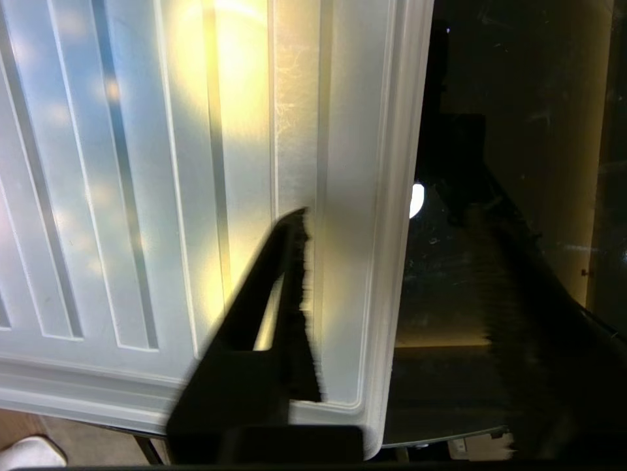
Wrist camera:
How much distance separates the camera from the spot at (336, 142)?
6 in
Could you tell me how far apart the spot at (605, 95) and the spot at (430, 314) really are?
5 in
The spot at (415, 375) is how far from the spot at (353, 185)?
6 in
Which is the closer of the two, the spot at (353, 185) or the spot at (554, 228)?
The spot at (353, 185)
Find the depth of the spot at (371, 139).
5 in
What's the range from the camera to the spot at (605, 95)?
6 in
Between the spot at (371, 139) and the spot at (554, 228), how far is it?
4 in
